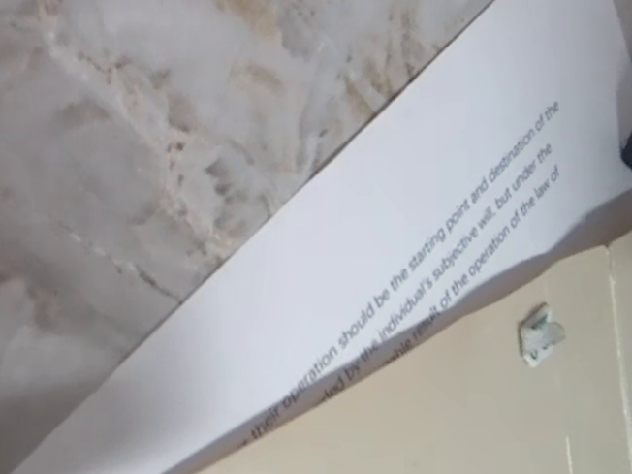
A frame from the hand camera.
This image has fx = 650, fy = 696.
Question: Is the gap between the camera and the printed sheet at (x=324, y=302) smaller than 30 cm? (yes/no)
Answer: Yes.

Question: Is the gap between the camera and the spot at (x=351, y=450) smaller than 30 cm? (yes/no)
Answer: Yes.

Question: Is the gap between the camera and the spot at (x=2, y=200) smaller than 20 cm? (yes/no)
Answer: Yes.

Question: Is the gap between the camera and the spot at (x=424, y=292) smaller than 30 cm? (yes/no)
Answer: Yes.

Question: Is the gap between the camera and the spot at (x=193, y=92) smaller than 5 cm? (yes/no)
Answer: No.

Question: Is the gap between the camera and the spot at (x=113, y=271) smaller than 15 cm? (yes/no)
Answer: Yes.

